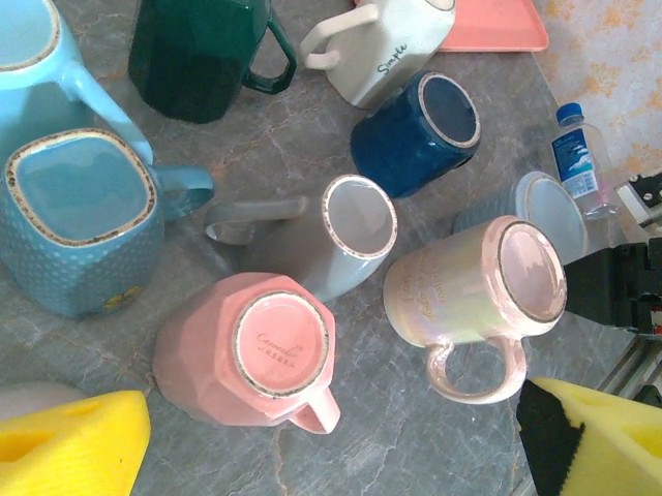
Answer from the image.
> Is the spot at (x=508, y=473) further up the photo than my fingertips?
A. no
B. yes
A
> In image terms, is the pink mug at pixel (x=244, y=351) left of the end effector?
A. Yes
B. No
A
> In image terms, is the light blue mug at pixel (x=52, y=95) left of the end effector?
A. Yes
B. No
A
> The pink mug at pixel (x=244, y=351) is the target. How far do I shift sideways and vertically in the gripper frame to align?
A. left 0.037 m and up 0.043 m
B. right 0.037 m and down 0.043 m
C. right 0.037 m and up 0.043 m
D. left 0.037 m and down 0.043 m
D
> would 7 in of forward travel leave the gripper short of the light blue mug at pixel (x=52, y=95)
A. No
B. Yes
A
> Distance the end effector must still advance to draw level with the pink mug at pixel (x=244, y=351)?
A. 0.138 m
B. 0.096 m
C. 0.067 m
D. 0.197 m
C
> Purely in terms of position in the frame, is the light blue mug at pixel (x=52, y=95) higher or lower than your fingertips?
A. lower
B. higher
B
